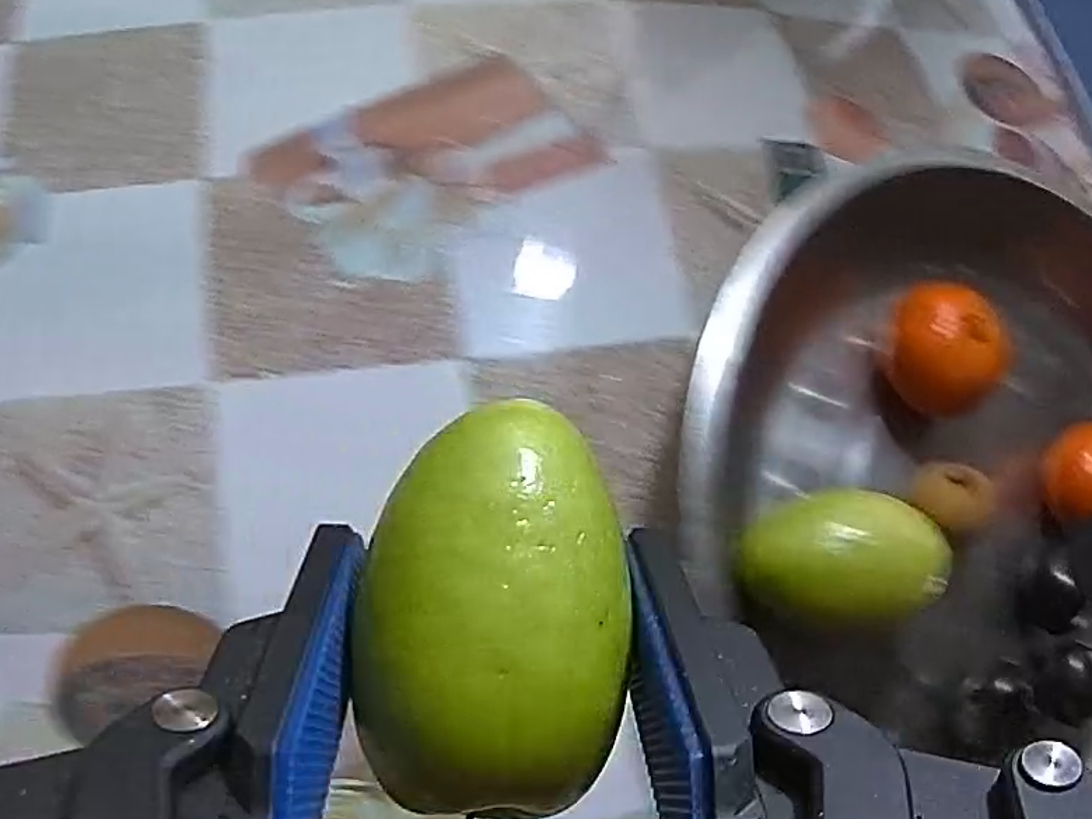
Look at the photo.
Q1. If the image were flipped only top to bottom, which side of the green oval fruit at (x=492, y=622) would the orange at (x=942, y=363) be on, left or right?
A1. Right

Q2. Which way does the orange at (x=942, y=363) travel if it's shoved outward, away from the photo's middle, right or left?
A2. Right

Q3. In normalised coordinates running from -1 at the left edge to +1 at the right edge, is the steel bowl at (x=787, y=408)'s horizontal coordinate positive or negative?
A3. Positive

Q4. If the orange at (x=942, y=363) were perfectly sharp in this shot, would any blur on the green oval fruit at (x=492, y=622) come from it being behind the focus or in front of the focus?
A4. In front of the focus

